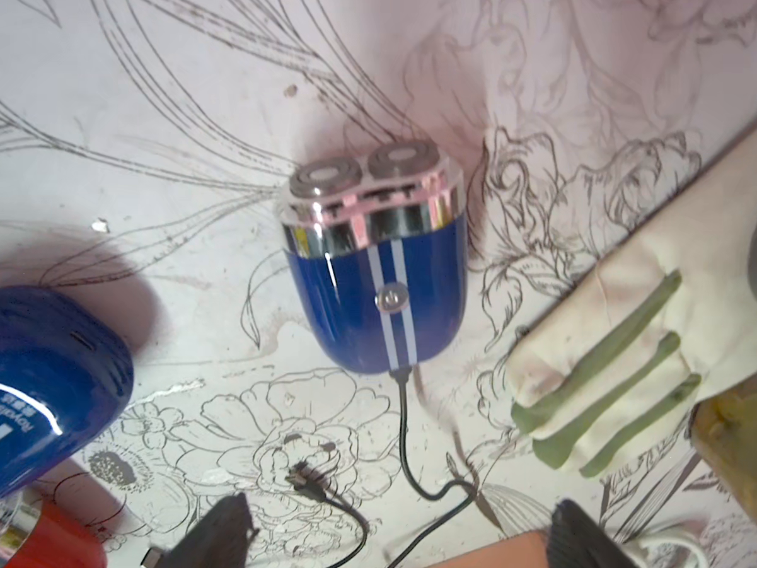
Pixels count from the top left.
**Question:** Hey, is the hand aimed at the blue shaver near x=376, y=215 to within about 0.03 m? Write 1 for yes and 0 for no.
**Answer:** 0

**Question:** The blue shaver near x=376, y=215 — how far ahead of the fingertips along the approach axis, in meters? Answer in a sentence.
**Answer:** Along the tool axis, the blue shaver near x=376, y=215 sits beyond the tool tip by 0.049 m.

